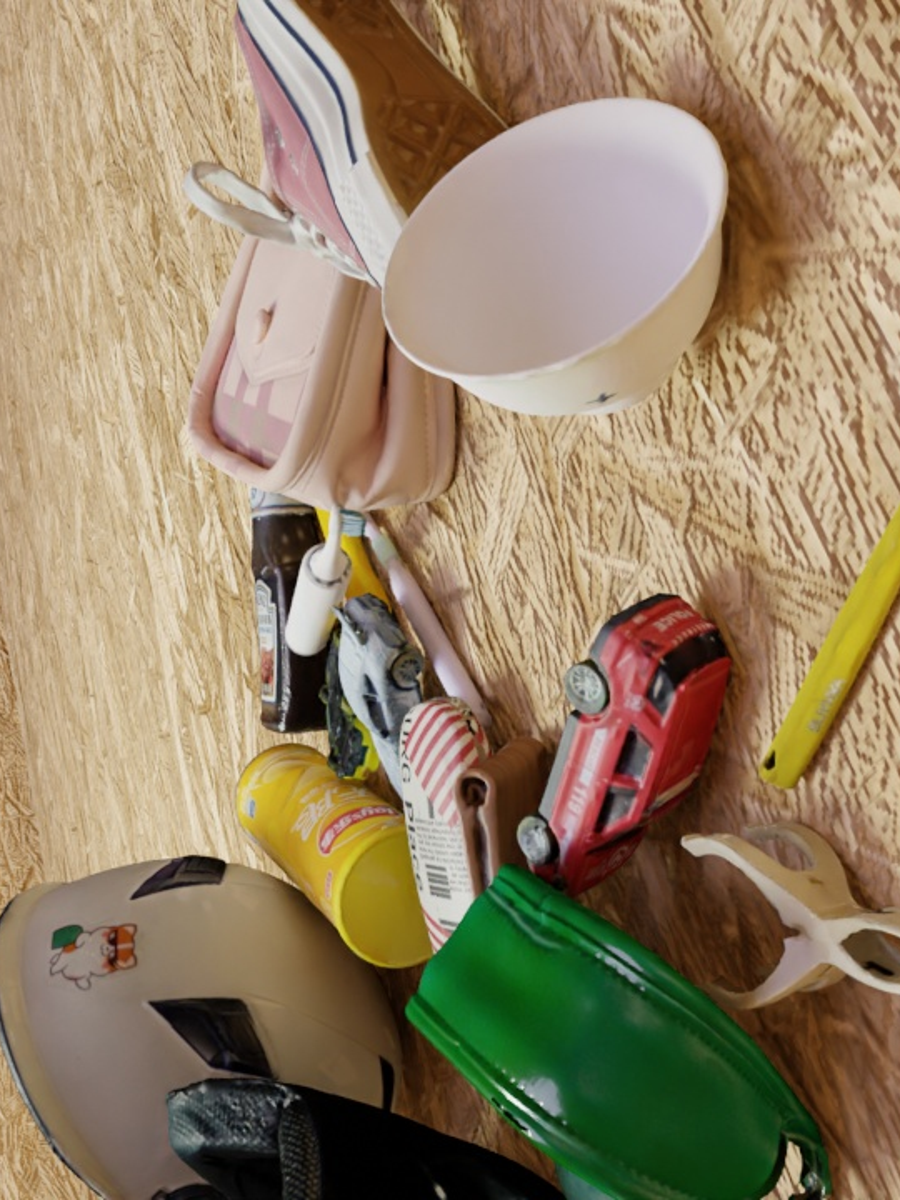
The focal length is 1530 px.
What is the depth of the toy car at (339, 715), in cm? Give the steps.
Edge pixels: (331, 638), (373, 776)
Real size across the view ≈ 8.0 cm
Size in the image = sqrt((373 - 331)^2 + (776 - 638)^2) = 144 px
Depth = focal length * real size / size in the image = 1530 * 8.0 / 144 = 85.0 cm
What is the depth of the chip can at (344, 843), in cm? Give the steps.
Edge pixels: (255, 755), (431, 952)
Real size across the view ≈ 14.6 cm
Size in the image = sqrt((431 - 255)^2 + (952 - 755)^2) = 264 px
Depth = focal length * real size / size in the image = 1530 * 14.6 / 264 = 84.6 cm
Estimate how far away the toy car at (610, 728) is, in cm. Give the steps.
Edge pixels: (670, 595), (579, 894)
Real size across the view ≈ 11.0 cm
Size in the image = sqrt((670 - 579)^2 + (894 - 595)^2) = 313 px
Depth = focal length * real size / size in the image = 1530 * 11.0 / 313 = 53.8 cm
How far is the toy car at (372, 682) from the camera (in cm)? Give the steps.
Edge pixels: (337, 610), (402, 790)
Real size across the view ≈ 9.7 cm
Size in the image = sqrt((402 - 337)^2 + (790 - 610)^2) = 191 px
Depth = focal length * real size / size in the image = 1530 * 9.7 / 191 = 77.7 cm
